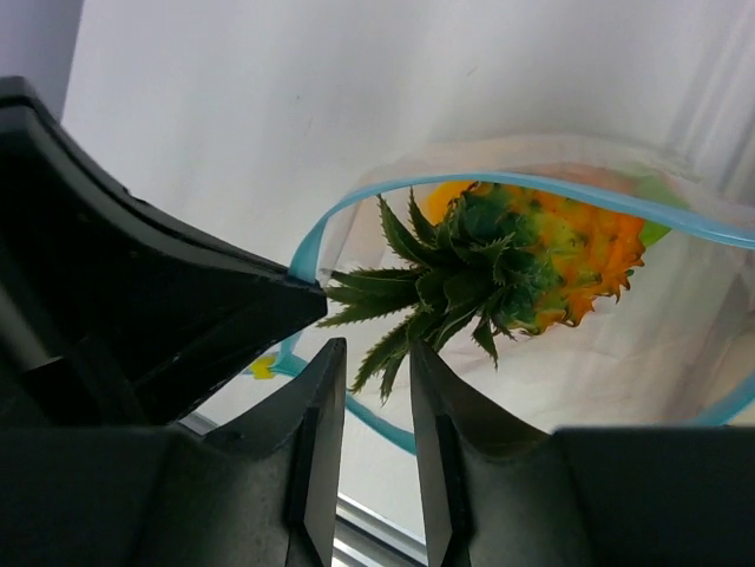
side shift to align with the bag at pixel column 662, row 353: 20.8 cm right
the bag at pixel column 662, row 353 approach depth from the fingertips: 9.8 cm
